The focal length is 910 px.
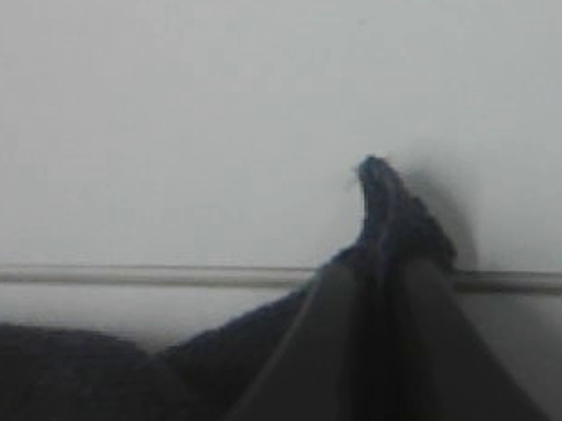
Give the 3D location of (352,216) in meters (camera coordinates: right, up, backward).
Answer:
(0.011, -0.001, -0.142)

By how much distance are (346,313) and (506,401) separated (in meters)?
0.022

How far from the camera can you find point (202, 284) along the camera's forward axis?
0.149m

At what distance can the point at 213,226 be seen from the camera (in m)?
0.152

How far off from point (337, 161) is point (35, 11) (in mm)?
84

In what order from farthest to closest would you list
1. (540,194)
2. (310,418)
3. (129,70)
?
(129,70)
(540,194)
(310,418)

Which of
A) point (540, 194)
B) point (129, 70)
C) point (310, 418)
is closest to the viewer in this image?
point (310, 418)

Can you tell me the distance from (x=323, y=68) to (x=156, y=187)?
0.035 metres

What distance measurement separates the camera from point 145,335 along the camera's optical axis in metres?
0.150

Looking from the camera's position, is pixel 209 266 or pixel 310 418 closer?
pixel 310 418

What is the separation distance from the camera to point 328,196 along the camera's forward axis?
146mm

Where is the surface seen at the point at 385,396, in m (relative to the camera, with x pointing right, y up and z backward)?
(0.013, -0.022, -0.112)

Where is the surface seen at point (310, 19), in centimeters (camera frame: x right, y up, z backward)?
(0.5, 3.5, -16.4)

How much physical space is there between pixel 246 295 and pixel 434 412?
0.213 ft

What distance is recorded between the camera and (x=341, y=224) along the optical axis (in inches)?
5.61

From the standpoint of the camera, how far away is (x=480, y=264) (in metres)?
0.131

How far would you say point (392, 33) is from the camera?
0.154 meters

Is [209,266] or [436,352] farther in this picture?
[209,266]

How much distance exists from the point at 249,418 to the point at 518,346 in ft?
0.176

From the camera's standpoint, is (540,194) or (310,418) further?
(540,194)

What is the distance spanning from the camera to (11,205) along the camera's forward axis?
17.3 centimetres

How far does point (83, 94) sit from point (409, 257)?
0.078 metres

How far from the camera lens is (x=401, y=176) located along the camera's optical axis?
14.1 cm
